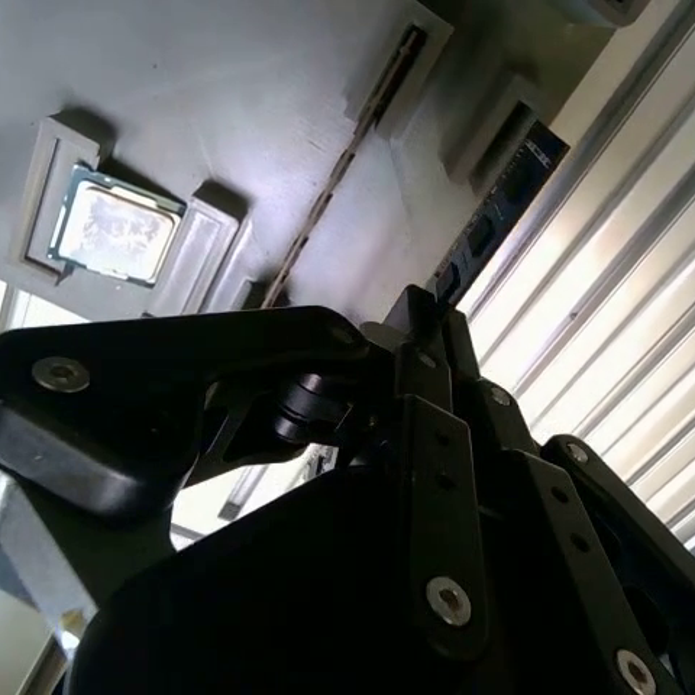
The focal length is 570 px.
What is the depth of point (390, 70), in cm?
16.1
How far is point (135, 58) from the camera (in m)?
0.173
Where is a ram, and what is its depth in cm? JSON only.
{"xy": [497, 203], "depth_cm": 13.9}
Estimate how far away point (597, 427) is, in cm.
25.9
